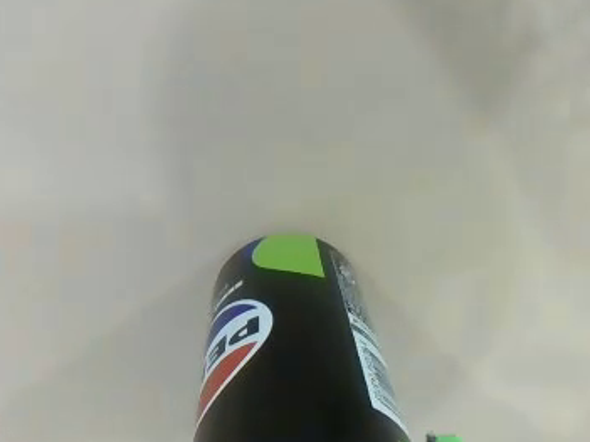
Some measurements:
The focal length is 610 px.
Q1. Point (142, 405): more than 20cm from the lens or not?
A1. Yes.

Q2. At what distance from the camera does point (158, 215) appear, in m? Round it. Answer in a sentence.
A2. The distance from the camera to point (158, 215) is 0.22m.

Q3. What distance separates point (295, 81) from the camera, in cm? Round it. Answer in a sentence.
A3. The camera sees point (295, 81) at a depth of 20cm.

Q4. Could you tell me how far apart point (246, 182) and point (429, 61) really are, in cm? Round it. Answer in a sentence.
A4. Point (429, 61) lies at a distance from point (246, 182) of about 8cm.

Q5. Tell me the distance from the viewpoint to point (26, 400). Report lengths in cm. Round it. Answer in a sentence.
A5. In this image, the depth of point (26, 400) is roughly 24cm.

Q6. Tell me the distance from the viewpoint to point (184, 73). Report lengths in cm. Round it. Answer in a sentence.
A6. Point (184, 73) has a depth from the camera of 20cm.

